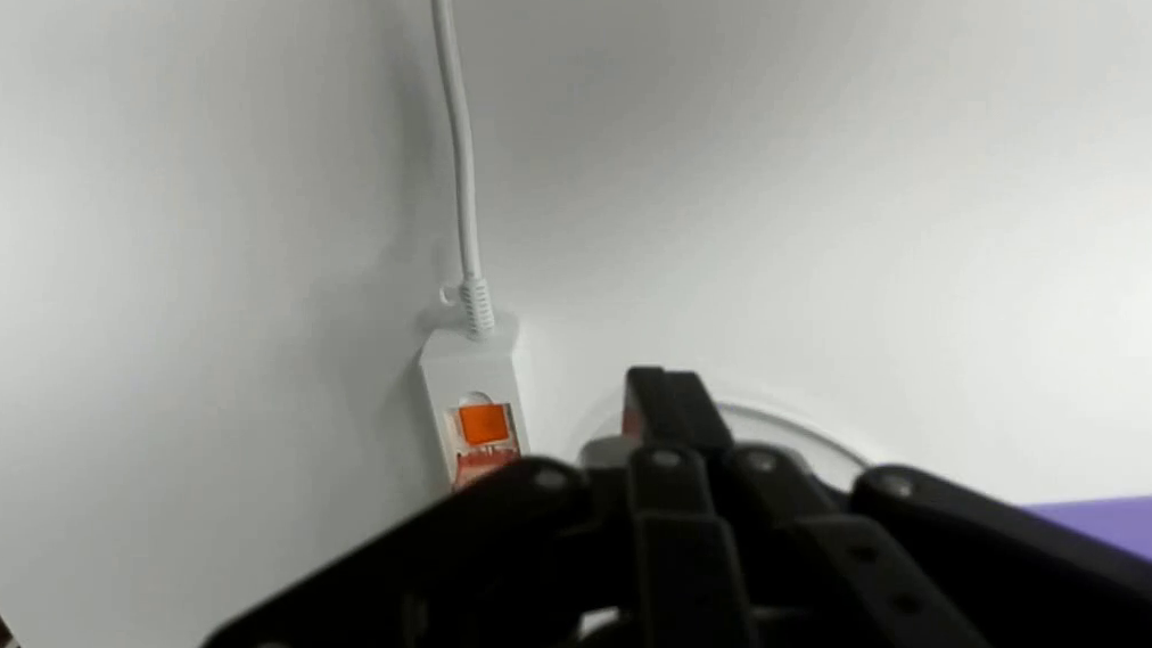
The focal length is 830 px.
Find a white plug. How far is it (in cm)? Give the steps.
Location: (469, 367)
Opposite edges: (430, 412), (522, 390)
Span in the image = √((522 - 430)² + (412 - 390)²) = 95 px
True span ≈ 5.0 cm
Depth = focal length × true span / span in the image = 830 × 5.0 / 95 = 43.7 cm
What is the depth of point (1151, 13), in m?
0.35
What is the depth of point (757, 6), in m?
0.36
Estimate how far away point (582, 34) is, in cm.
37.4
